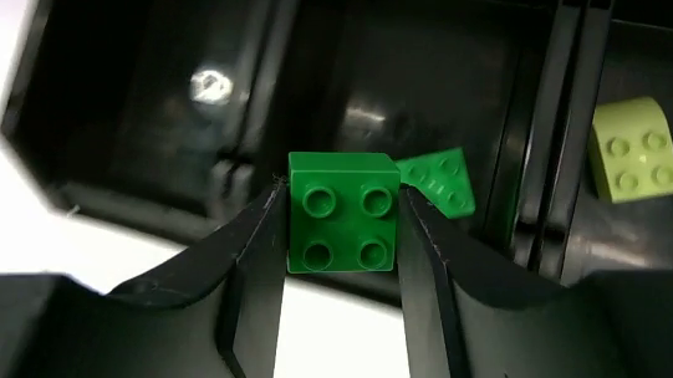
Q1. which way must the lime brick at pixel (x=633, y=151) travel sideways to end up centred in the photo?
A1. left

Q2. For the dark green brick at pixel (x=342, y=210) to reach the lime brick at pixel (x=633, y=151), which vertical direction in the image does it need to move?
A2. up

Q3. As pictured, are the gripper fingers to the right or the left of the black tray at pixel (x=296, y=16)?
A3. right

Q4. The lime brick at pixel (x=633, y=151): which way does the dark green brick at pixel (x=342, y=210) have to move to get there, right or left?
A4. right

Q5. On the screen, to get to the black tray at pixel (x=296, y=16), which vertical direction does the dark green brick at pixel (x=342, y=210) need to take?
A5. up

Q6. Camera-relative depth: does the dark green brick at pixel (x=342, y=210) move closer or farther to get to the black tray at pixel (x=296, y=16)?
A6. farther

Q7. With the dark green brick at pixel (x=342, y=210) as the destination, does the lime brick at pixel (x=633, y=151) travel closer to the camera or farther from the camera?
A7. closer

